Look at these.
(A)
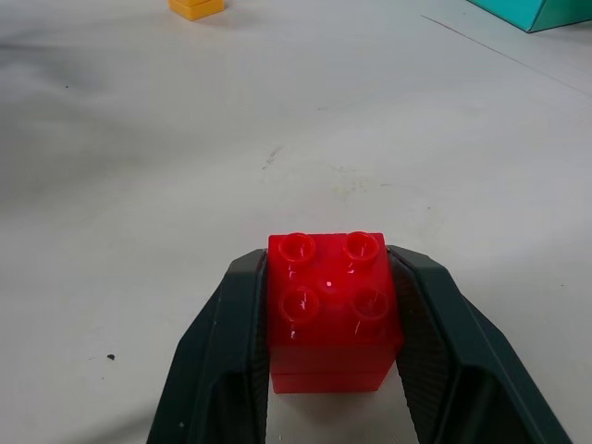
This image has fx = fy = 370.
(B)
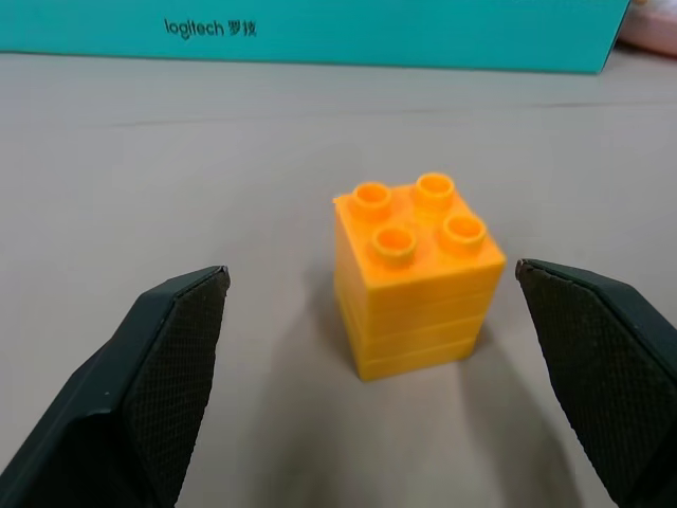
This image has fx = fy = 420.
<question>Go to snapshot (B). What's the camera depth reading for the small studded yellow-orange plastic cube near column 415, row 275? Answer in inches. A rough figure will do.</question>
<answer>4 inches</answer>
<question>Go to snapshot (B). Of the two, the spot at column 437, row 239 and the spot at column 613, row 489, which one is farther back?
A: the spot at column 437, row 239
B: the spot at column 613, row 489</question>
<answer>A</answer>
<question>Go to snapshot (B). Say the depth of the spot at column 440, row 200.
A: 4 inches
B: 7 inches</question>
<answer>A</answer>
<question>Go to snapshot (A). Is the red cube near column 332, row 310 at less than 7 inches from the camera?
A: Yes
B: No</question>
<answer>A</answer>
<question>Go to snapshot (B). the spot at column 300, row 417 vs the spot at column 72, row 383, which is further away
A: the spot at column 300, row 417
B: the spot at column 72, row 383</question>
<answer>A</answer>
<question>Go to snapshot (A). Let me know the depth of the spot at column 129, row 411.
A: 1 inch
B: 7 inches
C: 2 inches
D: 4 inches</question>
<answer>D</answer>
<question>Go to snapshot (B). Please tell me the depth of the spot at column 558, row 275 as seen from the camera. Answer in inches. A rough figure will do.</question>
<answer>3 inches</answer>
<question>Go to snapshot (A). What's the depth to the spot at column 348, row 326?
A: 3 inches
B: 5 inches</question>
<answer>A</answer>
